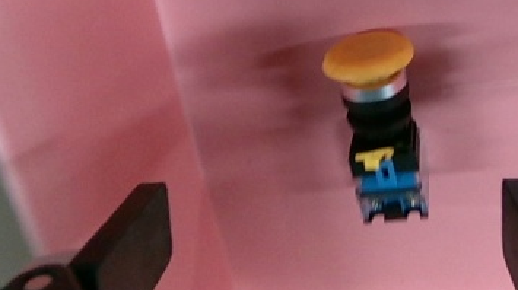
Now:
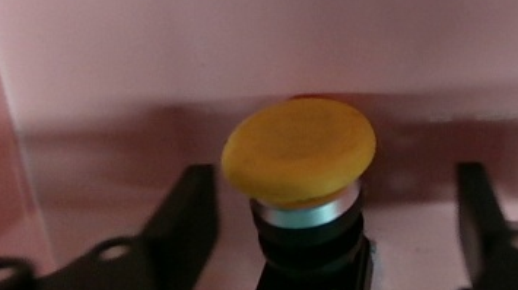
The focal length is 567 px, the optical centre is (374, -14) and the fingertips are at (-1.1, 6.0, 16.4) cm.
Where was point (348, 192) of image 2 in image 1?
[400, 77]
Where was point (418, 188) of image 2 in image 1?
[442, 89]
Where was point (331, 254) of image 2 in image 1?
[394, 118]
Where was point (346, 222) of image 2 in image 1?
[401, 98]
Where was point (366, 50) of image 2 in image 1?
out of view
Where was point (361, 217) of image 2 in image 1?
[409, 101]
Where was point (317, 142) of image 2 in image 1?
[379, 49]
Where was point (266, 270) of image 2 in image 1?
[354, 136]
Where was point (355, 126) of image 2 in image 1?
[401, 40]
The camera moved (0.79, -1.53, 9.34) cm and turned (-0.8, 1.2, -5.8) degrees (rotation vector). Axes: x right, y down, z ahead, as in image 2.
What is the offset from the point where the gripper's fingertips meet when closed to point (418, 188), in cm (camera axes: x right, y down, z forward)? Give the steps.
Match in image 1: (442, 89)
Lens distortion: small
Corrected for the turn = (442, 89) rotated by (0.8, -1.2, 5.8) degrees = (420, 86)
Parallax in y = 86 − 188 = -102 px
Pixels from centre = 86 − (-14) = 100 px
Depth = (focal length × move down − pixels from centre × move ahead) / parallax = (567 × (-1.53) − 100 × 9.34) / (-102) = (-867.51 − 934) / (-102) = -1801.51 / (-102) = 17.7 cm
Right of the camera = (x − centre x) × depth / focal length = (418 − 374) × 17.7 / 567 = 1.4 cm
Down from the camera = (y − centre y) × depth / focal length = (188 − (-14)) × 17.7 / 567 = 6.3 cm
Offset = (right, down, depth) − fingertips = (1.4, 6.3, 17.7) − (-1.1, 6.0, 16.4) = (2.5, 0.3, 1.3) cm
Would the fingertips close on that exact spot? maybe
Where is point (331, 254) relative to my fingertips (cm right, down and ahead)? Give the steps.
Match in image 1: (394, 118)
Lens distortion: small
Corrected for the turn = (394, 118) rotated by (0.8, -1.2, 5.8) degrees = (369, 110)
Parallax in y = 110 − 254 = -144 px
Pixels from centre = 110 − (-14) = 124 px
Depth = (focal length × move down − pixels from centre × move ahead) / parallax = (567 × (-1.53) − 124 × 9.34) / (-144) = (-867.51 − 1158.16) / (-144) = -2025.67 / (-144) = 14.1 cm
Right of the camera = (x − centre x) × depth / focal length = (331 − 374) × 14.1 / 567 = -1.1 cm
Down from the camera = (y − centre y) × depth / focal length = (254 − (-14)) × 14.1 / 567 = 6.7 cm
Offset = (right, down, depth) − fingertips = (-1.1, 6.7, 14.1) − (-1.1, 6.0, 16.4) = (0.0, 0.7, -2.3) cm
Would the fingertips close on that exact spot? yes
